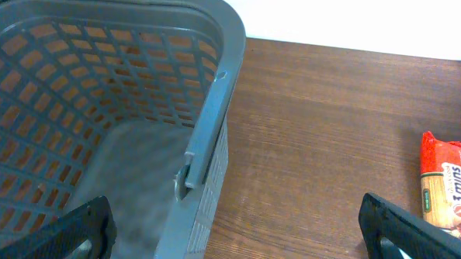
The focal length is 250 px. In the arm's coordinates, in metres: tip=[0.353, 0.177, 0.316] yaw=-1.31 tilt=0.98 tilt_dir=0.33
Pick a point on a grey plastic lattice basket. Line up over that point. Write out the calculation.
Grey plastic lattice basket: at (91, 91)
Where the gripper would land: (260, 250)
Error right in the picture ≈ -0.248 m
Error up in the picture ≈ 0.211 m
Picture right, in the arm's axes = (cos(yaw), sin(yaw)) = (cos(-1.31), sin(-1.31)) = (0.258, -0.966)
Picture up, in the arm's axes = (-sin(yaw), cos(yaw)) = (0.966, 0.258)
Move = error right * picture right + error up * picture up = -0.248 * (0.258, -0.966) + 0.211 * (0.966, 0.258) = (0.140, 0.294) m
New position = tip + move = (0.353, 0.177) + (0.140, 0.294) = (0.493, 0.471) m
Distance to move = sqrt(0.140^2 + 0.294^2) = 0.326 m
Already lined up (within 0.02 m)? 0.326 >= 0.02, so no
